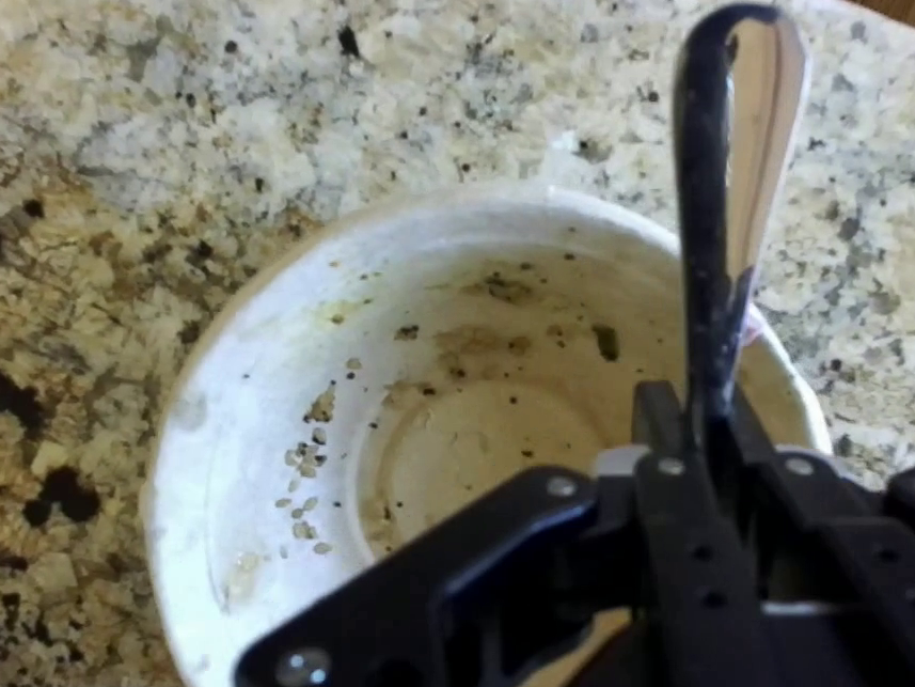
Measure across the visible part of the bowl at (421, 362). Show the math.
Actual size ≈ 17.6 cm
Opposite edges: (154, 585), (629, 211)
Size in pixels = √((629 − 154)² + (585 − 211)²) = 605 px
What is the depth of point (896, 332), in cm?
29.6
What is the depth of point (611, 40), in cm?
28.2
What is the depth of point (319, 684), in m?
0.081
